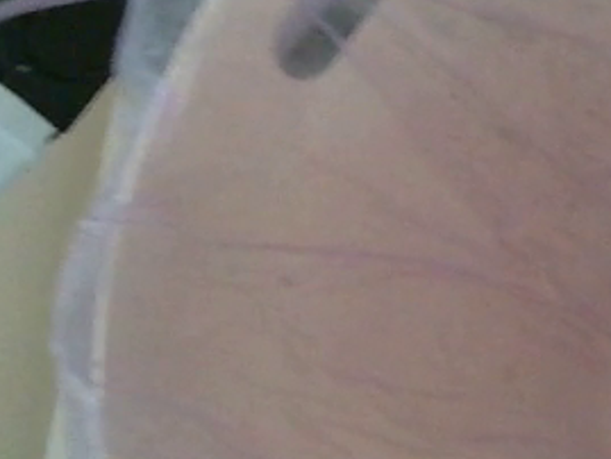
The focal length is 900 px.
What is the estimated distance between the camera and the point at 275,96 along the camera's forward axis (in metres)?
0.320

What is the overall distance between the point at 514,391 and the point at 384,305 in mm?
88

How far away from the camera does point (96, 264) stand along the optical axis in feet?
0.966

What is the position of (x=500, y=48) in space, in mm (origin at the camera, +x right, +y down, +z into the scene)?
(76, -70, 342)

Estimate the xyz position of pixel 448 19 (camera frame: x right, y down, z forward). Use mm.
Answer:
(53, -78, 328)

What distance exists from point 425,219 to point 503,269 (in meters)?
0.053

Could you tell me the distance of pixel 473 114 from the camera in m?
0.361

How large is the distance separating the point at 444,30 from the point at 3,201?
0.763 metres

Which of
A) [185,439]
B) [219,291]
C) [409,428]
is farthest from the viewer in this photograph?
[409,428]

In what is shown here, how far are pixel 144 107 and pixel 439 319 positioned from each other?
153mm

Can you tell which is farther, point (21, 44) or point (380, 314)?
point (21, 44)

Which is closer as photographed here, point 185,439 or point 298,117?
point 185,439

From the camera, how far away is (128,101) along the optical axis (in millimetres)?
313

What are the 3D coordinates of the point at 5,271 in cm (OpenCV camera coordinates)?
(-31.0, 4.4, 98.4)

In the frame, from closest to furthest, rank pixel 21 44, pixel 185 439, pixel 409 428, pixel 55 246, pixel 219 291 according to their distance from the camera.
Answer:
pixel 185 439, pixel 219 291, pixel 409 428, pixel 21 44, pixel 55 246

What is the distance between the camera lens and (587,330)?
0.428m

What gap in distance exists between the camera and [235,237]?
0.322 metres

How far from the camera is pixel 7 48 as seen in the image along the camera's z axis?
1.379 ft

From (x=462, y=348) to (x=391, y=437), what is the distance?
6.2 centimetres

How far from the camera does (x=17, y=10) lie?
41.8 centimetres

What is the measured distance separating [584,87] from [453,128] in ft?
0.196

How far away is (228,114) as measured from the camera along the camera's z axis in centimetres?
31.3
